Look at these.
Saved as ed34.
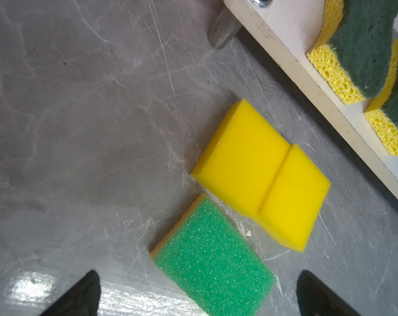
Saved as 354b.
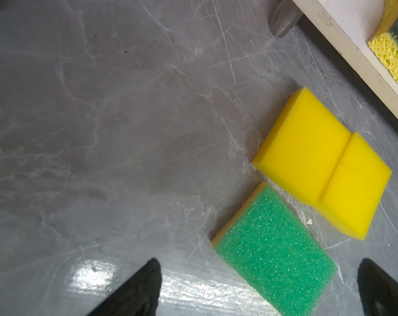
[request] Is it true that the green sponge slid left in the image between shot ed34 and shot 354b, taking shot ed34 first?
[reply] no
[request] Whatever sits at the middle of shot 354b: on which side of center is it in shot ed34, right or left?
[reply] left
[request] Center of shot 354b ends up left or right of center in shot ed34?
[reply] left
